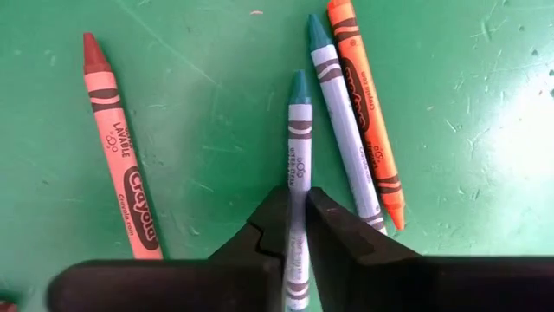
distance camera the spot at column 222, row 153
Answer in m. 0.093m.
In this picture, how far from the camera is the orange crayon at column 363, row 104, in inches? 3.7in.
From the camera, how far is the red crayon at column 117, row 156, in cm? 8.3cm.
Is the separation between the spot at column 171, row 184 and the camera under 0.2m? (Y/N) Y.
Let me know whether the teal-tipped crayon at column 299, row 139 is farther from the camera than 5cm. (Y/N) Y.
